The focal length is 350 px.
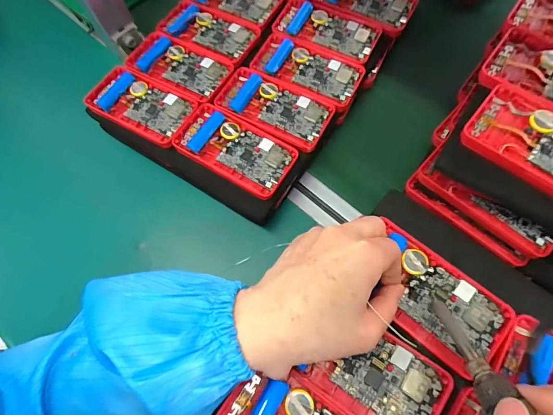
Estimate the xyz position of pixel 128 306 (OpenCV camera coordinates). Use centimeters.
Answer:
(-9.0, 6.0, 21.4)

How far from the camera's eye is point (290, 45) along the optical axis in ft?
1.339

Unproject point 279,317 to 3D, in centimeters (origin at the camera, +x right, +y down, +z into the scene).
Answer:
(0.2, 6.4, 20.6)

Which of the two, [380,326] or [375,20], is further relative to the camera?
[375,20]

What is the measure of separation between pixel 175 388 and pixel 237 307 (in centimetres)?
5.5

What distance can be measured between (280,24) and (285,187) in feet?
0.682

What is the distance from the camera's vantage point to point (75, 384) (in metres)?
0.218

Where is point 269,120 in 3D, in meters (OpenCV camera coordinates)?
(-0.007, -0.092, 0.374)

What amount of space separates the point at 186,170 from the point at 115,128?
0.356 ft

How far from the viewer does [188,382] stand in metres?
0.194

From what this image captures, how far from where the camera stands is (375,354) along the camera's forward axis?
0.254 metres

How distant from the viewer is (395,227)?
0.282 m

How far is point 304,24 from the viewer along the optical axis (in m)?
0.423

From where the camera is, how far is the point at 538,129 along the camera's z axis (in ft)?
0.880

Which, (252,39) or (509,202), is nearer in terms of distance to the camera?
(509,202)

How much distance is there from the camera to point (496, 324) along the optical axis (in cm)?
25.5

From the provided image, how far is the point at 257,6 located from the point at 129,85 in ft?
0.613

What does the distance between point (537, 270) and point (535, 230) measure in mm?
49

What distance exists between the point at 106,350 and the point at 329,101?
30.8 cm

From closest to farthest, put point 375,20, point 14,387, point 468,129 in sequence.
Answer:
point 14,387 < point 468,129 < point 375,20

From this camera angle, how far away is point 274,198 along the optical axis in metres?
0.351

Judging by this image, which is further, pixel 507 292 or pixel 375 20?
pixel 375 20

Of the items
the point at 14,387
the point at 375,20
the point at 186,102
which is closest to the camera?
the point at 14,387
